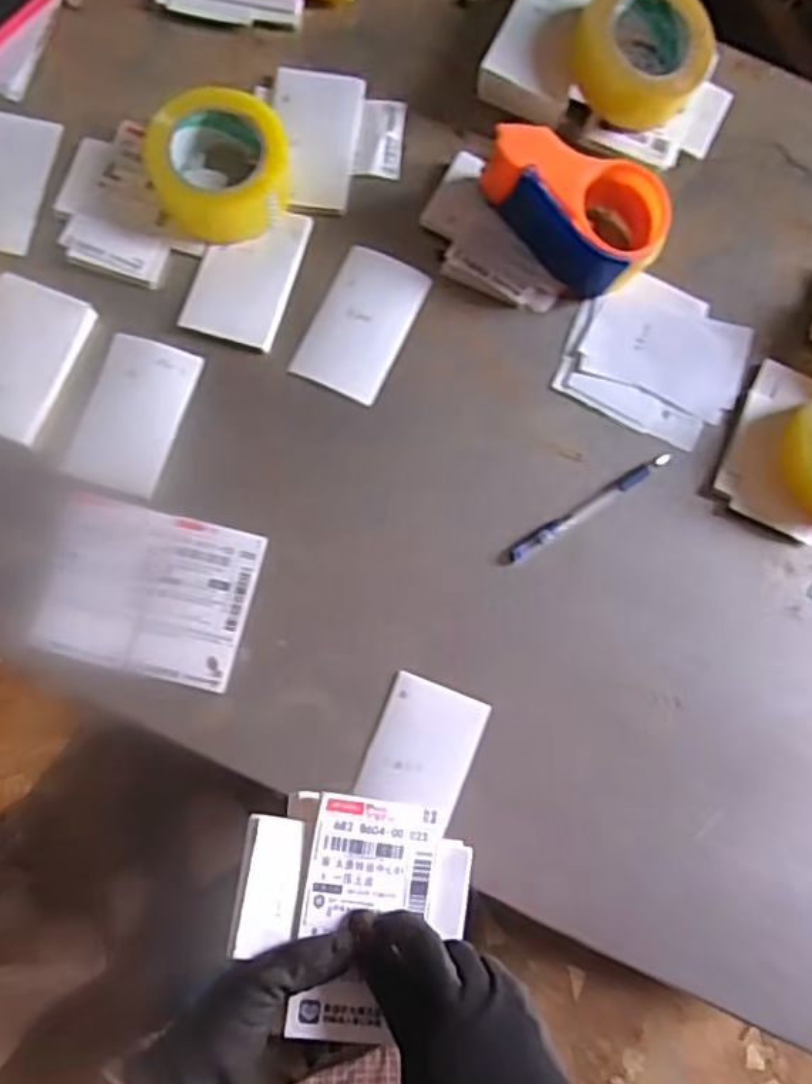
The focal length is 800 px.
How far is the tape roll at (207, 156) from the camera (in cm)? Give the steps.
Endpoints: (216, 86), (216, 245)
Actual size ≈ 13.3 cm
Size in the image = 245 - 86 = 159 px
Depth = focal length * actual size / size in the image = 800 * 13.3 / 159 = 66.9 cm
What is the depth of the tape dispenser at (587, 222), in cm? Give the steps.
Endpoints: (479, 177), (661, 250)
Actual size ≈ 16.2 cm
Size in the image = sqrt((661 - 479)^2 + (250 - 177)^2) = 196 px
Depth = focal length * actual size / size in the image = 800 * 16.2 / 196 = 66.1 cm
